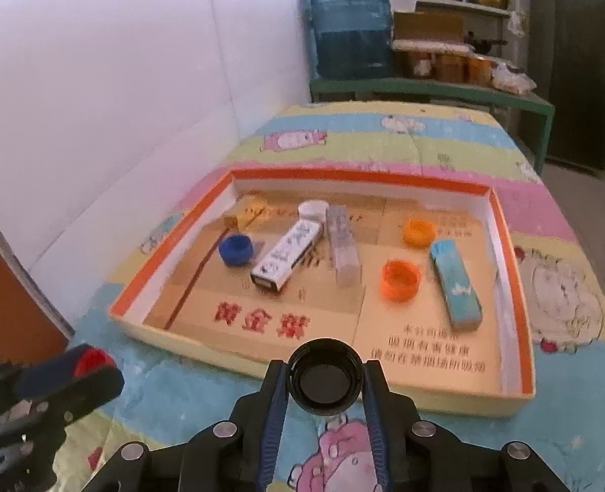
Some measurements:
Q: Measure how far pixel [540, 339] and the blanket-covered table at [562, 296] are from each other. Report lengths in inches.
A: 2.3
Q: How much is the distance from the black bottle cap at [326, 382] to the white cap at [313, 208], in inches?
A: 8.5
Q: Camera-to-pixel [441, 392] range, in inches?
A: 5.3
Q: Of the light blue bar at [455, 283] and the black bottle cap at [326, 382], which lies nearer to the camera?
A: black bottle cap
